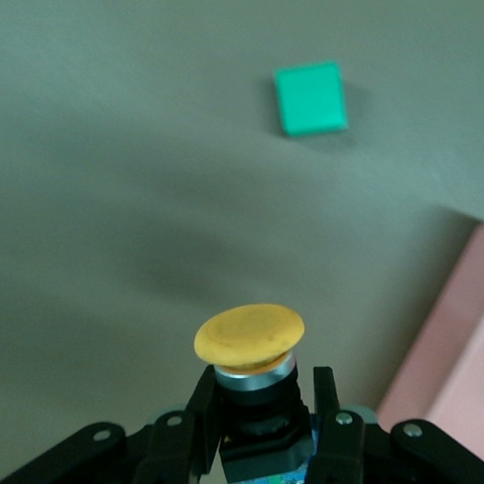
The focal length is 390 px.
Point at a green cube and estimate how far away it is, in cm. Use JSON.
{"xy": [309, 90], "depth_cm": 29.9}
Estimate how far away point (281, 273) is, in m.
0.380
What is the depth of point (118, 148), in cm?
35.9
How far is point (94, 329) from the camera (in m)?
0.395
